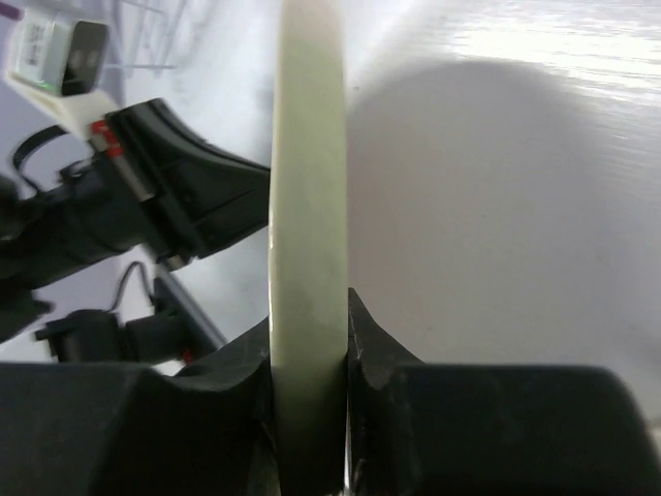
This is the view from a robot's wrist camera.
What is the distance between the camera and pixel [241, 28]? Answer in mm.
roughly 322 millimeters
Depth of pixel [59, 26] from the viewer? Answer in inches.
roughly 7.9 inches
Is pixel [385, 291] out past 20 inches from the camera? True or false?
false
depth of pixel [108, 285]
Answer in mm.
roughly 747 millimeters
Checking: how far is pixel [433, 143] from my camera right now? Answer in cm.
roughly 20.2 centimeters
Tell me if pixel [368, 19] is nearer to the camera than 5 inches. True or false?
false
